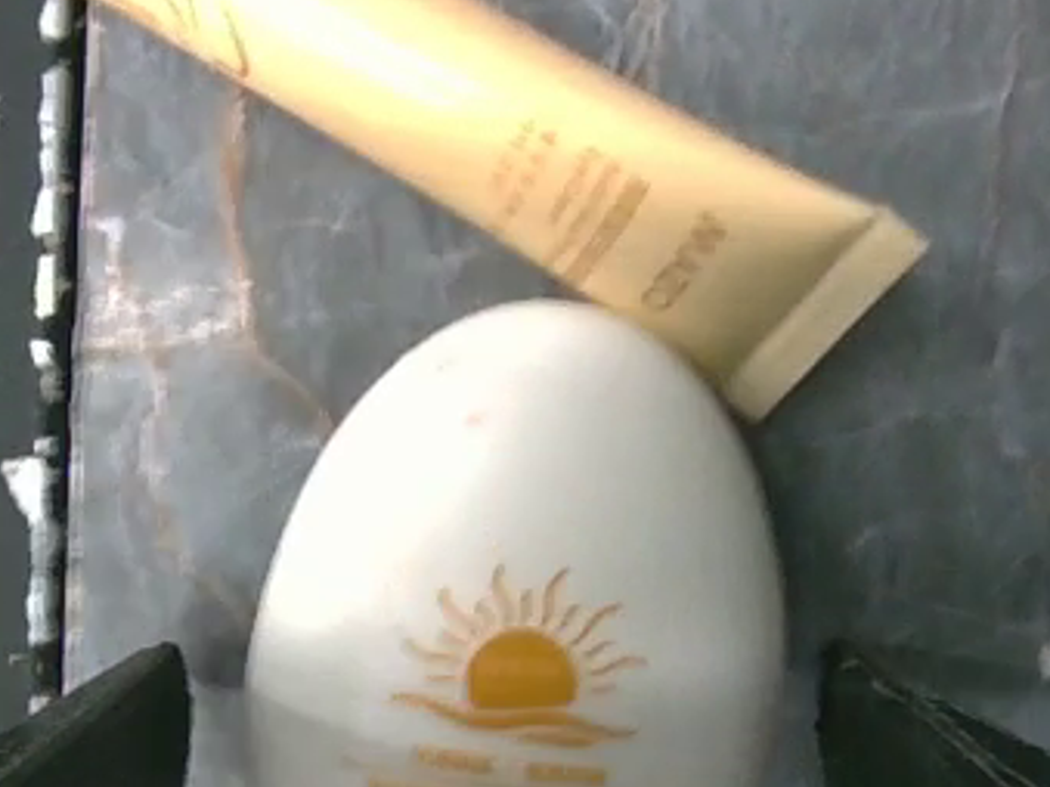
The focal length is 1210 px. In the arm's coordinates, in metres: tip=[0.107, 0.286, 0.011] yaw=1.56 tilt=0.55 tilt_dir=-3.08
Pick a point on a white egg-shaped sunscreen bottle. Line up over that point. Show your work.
White egg-shaped sunscreen bottle: at (512, 695)
Where the gripper would land: (502, 667)
Offset right in the image: about 0.002 m
Offset up in the image: about 0.007 m, after correcting for the viewing angle (in raw pixels, the point is below the landing spot)
Image right, in the arm's axes = (cos(yaw), sin(yaw)) = (cos(1.56), sin(1.56)) = (0.011, 1.000)
Image up, in the arm's axes = (-sin(yaw), cos(yaw)) = (-1.000, 0.011)
Move = offset right * image right + offset up * image up = 0.002 * (0.011, 1.000) + 0.007 * (-1.000, 0.011) = (-0.007, 0.002) m
Goal = tip + move = (0.107, 0.286) + (-0.007, 0.002) = (0.100, 0.288) m
Length of the move = sqrt((-0.007)^2 + 0.002^2) = 0.007 m
Lined up before moving (within 0.02 m)? 0.007 < 0.02, so yes
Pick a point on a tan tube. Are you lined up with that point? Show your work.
Tan tube: at (394, 82)
Where the gripper would land: (502, 667)
Offset right in the image: about -0.010 m
Offset up in the image: about 0.068 m
Image right, in the arm's axes = (cos(yaw), sin(yaw)) = (cos(1.56), sin(1.56)) = (0.011, 1.000)
Image up, in the arm's axes = (-sin(yaw), cos(yaw)) = (-1.000, 0.011)
Move = offset right * image right + offset up * image up = -0.010 * (0.011, 1.000) + 0.068 * (-1.000, 0.011) = (-0.068, -0.009) m
Goal = tip + move = (0.107, 0.286) + (-0.068, -0.009) = (0.039, 0.277) m
Length of the move = sqrt((-0.068)^2 + (-0.009)^2) = 0.069 m
Lined up (within 0.02 m)? 0.069 >= 0.02, so no
